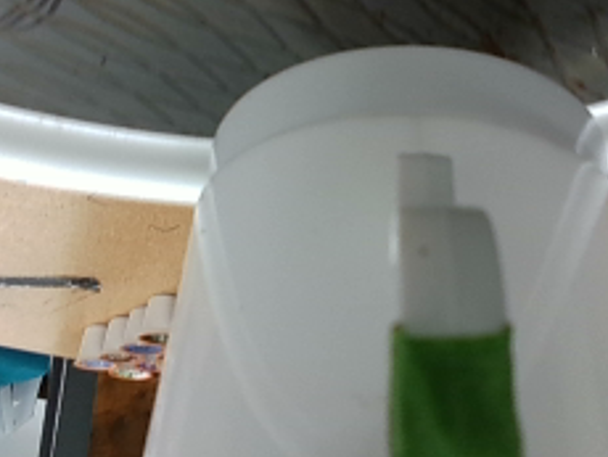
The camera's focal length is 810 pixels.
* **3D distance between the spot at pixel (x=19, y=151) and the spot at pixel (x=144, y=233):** 53 cm
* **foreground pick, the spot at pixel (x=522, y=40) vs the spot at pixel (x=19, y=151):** the spot at pixel (x=522, y=40)
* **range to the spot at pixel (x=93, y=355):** 94 cm
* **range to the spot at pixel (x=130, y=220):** 69 cm
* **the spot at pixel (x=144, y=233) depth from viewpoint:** 71 cm
